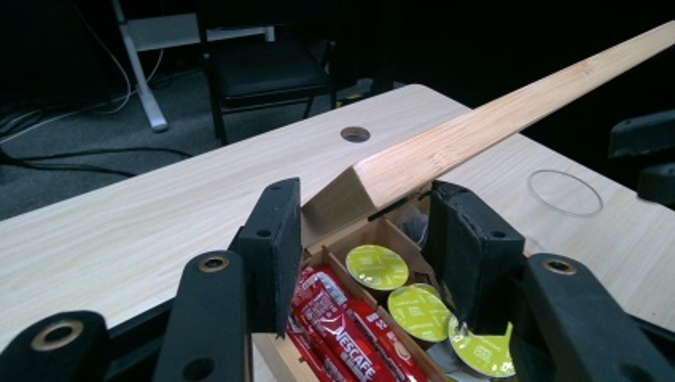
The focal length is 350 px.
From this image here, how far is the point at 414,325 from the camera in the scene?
252 mm

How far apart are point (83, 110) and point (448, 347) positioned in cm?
217.1

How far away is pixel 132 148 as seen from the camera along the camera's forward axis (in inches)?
62.27

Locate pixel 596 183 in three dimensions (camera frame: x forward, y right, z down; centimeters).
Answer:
(51.5, 39.2, -1.0)

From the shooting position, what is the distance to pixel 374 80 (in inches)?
70.11

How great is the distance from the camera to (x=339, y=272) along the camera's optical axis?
284mm

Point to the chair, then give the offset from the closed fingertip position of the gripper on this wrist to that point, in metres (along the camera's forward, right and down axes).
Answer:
(266, 72), offset (1.120, -0.259, -0.429)

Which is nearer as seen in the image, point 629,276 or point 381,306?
point 381,306

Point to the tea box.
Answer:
(351,231)

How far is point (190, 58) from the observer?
225.7 cm

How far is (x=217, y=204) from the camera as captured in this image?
1.444ft

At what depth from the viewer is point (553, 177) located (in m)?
0.373

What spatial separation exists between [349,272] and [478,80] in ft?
3.914

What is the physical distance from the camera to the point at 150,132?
1686mm

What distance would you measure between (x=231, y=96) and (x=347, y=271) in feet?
3.276

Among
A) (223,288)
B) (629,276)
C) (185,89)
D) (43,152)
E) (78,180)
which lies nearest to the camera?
(223,288)

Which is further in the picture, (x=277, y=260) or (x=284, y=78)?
(x=284, y=78)

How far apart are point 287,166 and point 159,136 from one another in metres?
1.420

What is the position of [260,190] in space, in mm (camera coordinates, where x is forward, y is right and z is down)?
(463, -101, 0)
